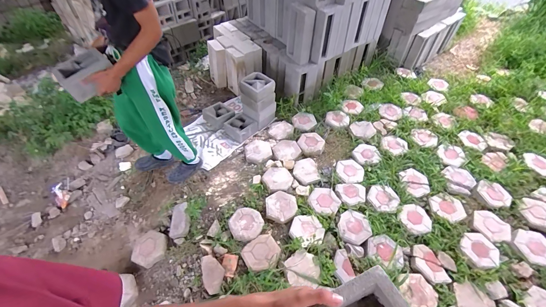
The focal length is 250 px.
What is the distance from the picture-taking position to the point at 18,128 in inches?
70.60

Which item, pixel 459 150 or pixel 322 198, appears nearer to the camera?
pixel 322 198

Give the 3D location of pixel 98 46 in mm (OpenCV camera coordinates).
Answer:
(-736, -449, 1057)

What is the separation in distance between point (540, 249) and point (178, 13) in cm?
312.8

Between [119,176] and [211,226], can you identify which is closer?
[211,226]

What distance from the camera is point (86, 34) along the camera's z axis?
6.995 feet

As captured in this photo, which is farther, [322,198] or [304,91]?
[304,91]

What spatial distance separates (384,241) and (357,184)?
0.394 metres

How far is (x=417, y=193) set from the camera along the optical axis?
167.7 centimetres

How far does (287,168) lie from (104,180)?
1329 mm

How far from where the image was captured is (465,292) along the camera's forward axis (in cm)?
132.3

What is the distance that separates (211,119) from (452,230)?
187.7 centimetres

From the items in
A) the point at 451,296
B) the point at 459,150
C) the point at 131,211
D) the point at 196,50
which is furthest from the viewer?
the point at 196,50

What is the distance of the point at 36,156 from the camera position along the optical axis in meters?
1.823

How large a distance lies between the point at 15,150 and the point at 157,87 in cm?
155.8

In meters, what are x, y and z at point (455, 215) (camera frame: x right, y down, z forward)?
(1.149, 0.388, 1.579)

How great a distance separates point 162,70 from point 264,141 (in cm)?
100.0

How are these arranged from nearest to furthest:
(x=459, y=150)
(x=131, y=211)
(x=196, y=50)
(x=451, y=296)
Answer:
(x=451, y=296) → (x=131, y=211) → (x=459, y=150) → (x=196, y=50)

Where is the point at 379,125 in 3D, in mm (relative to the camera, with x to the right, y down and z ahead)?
(895, -240, 2112)

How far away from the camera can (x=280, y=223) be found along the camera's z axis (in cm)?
155.7

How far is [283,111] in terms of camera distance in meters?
2.183

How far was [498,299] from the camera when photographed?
1.304 m

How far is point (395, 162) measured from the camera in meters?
1.848
